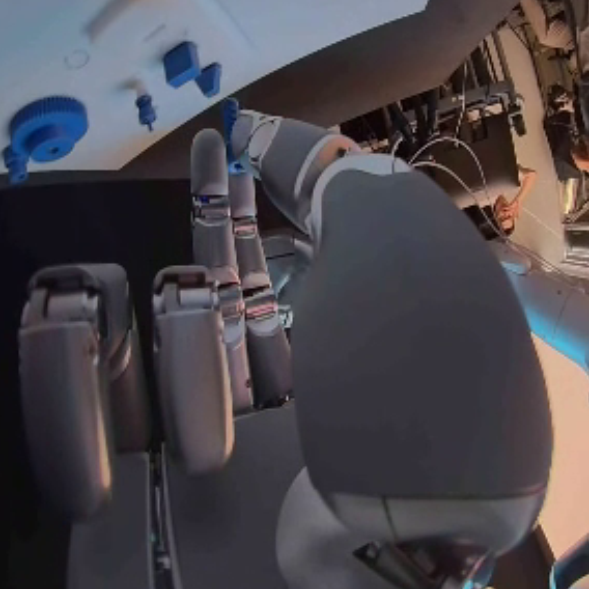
**Question:** Estimate the extra distance from the camera to the surface at [523, 40] compared with the surface at [71, 181]. Roughly is fine.
**Answer:** ~1350 mm.

**Question:** Estimate the distance from the camera to the surface at [125, 5]. Roughly is fine.
**Answer:** ~95 mm.

**Question:** Is the surface at [173, 52] located more distant from the camera compared to the surface at [303, 69]? Yes or no?
**Answer:** No.

**Question:** what depth is the surface at [202, 67] at
Roughly is fine.
**Answer:** ~175 mm.

**Question:** What distance separates the surface at [515, 106] from the camera? Roughly is fine.
**Answer:** ~993 mm.

